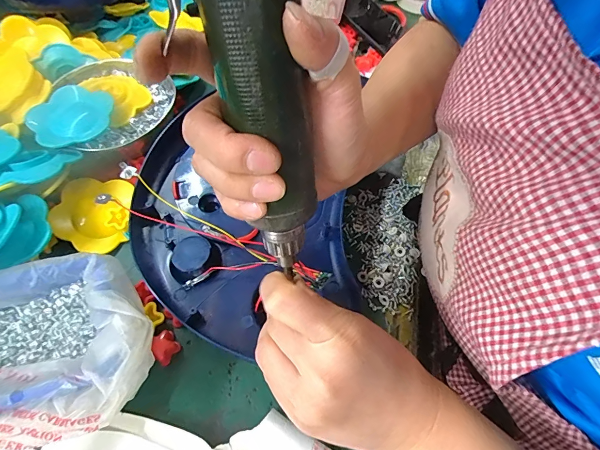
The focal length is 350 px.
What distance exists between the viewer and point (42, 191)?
31.3 cm

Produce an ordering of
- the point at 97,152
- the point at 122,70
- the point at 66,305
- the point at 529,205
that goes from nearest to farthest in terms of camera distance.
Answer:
the point at 529,205
the point at 66,305
the point at 97,152
the point at 122,70

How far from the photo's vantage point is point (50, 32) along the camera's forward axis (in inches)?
15.99

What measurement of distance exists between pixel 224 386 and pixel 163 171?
210 millimetres

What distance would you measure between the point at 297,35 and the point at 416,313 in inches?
10.24

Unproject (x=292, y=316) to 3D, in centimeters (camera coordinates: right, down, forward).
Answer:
(-0.4, 4.3, 16.6)

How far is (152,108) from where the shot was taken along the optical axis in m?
0.382

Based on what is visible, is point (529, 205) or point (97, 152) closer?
point (529, 205)

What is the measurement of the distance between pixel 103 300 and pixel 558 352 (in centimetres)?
26.2

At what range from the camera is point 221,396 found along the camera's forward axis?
274mm

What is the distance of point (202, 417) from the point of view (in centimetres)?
26.4

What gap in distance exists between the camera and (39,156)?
0.316 m

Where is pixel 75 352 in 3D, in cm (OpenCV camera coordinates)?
(-15.6, 8.9, 24.5)

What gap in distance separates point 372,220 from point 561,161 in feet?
0.718

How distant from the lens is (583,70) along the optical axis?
5.41 inches

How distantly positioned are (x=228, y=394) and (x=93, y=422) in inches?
3.78

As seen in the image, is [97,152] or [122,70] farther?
[122,70]

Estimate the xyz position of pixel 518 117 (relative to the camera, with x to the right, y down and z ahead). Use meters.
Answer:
(0.103, -0.051, 0.166)

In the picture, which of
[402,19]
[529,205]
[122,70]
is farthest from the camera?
[402,19]

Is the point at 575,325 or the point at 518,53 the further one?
the point at 518,53

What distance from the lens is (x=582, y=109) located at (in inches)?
5.57

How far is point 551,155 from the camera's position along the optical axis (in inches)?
6.06

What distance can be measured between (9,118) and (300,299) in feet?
1.199
